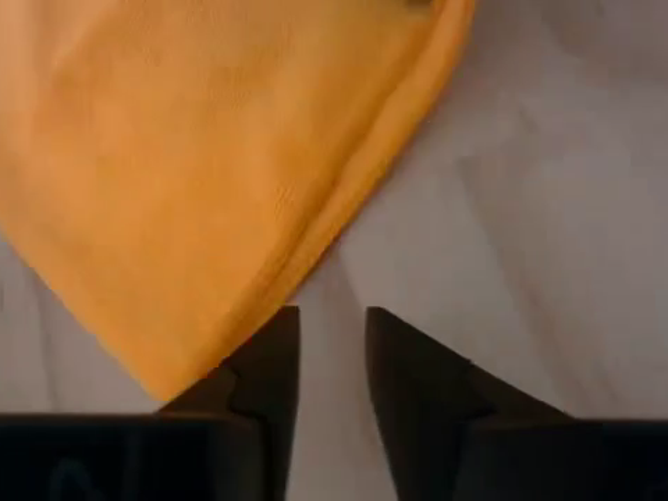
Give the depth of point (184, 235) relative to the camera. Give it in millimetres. 170
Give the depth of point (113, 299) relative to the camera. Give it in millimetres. 173
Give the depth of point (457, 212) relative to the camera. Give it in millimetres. 150
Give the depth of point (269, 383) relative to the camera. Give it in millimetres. 67
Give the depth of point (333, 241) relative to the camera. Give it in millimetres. 159
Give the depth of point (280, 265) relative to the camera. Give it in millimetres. 158
